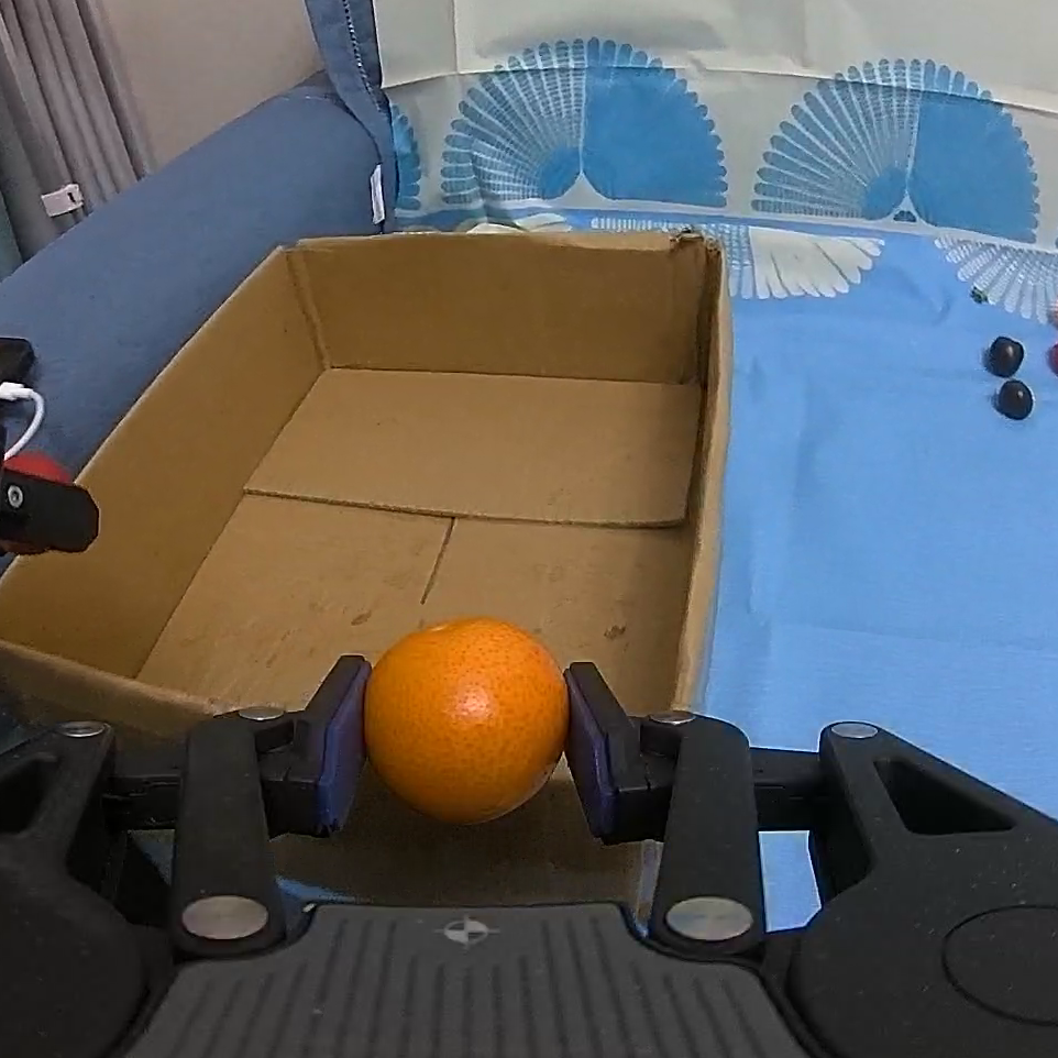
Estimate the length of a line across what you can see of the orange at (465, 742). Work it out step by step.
Actual size ~ 3.3 cm
Endpoints: (465, 618), (465, 823)
Size in pixels = 823 - 618 = 205 px
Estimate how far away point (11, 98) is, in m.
0.748
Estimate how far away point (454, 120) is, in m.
0.704
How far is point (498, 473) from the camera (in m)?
0.470
